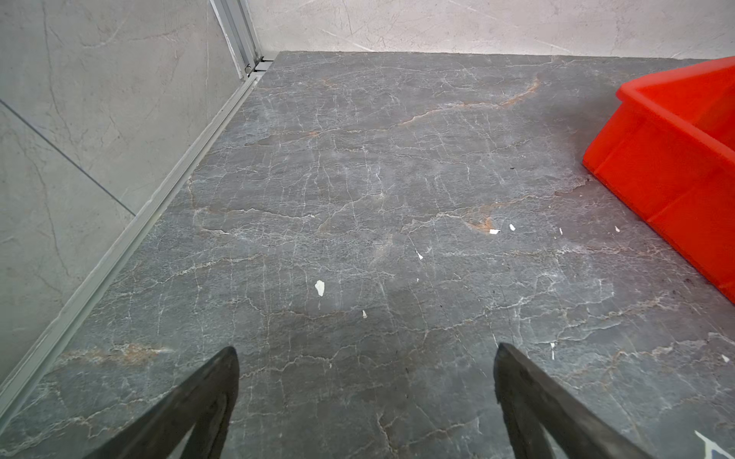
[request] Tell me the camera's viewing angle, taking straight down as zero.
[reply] ~35 degrees
